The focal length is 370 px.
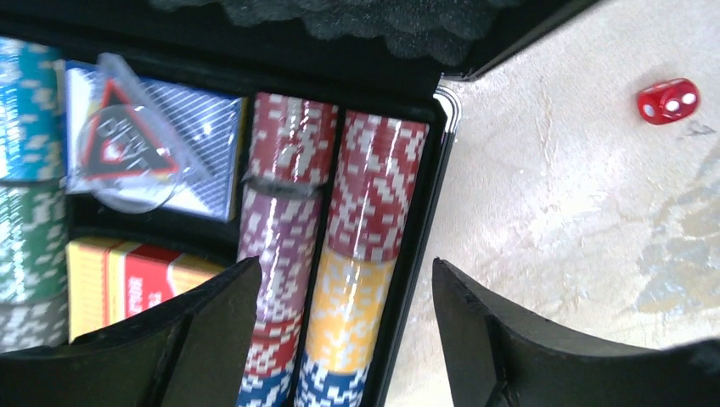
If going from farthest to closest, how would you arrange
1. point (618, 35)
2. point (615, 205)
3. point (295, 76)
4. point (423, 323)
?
point (423, 323) > point (615, 205) > point (618, 35) > point (295, 76)

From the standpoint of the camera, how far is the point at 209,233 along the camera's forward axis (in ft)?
0.696

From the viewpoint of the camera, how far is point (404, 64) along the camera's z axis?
0.155 m

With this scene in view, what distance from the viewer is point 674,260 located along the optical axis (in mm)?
211

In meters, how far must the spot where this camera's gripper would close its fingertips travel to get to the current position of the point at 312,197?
0.046

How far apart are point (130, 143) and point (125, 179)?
0.018 m

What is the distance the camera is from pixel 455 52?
0.137 m

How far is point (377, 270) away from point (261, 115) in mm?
90

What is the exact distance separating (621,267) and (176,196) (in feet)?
0.838

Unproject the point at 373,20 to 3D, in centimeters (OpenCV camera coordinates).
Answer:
(0.3, -7.0, 13.7)

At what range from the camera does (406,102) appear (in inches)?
6.36

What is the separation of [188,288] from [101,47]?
0.127 metres

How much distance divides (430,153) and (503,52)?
6.4cm

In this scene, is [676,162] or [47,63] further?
[676,162]

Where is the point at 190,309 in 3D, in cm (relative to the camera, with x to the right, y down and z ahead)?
(-4.4, 2.6, 9.1)

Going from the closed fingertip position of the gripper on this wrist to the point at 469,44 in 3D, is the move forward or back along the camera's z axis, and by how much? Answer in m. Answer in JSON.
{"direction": "back", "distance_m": 0.020}

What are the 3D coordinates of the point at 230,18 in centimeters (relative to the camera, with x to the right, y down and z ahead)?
(-5.7, -7.9, 15.2)

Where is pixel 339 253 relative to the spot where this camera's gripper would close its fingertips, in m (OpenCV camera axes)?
(-0.005, -0.001, 0.030)

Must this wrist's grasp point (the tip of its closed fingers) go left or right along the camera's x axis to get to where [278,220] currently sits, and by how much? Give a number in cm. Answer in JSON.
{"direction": "left", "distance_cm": 3.4}

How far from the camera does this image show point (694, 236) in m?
0.206

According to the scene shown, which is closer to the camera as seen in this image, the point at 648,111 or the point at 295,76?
the point at 295,76

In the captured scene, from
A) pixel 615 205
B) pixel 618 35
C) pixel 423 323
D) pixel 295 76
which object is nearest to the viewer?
pixel 295 76

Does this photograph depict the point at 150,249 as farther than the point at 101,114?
Yes

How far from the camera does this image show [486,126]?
0.654ft

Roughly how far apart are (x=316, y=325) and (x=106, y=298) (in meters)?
0.125

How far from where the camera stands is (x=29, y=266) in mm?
198

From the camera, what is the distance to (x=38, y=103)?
0.178 m
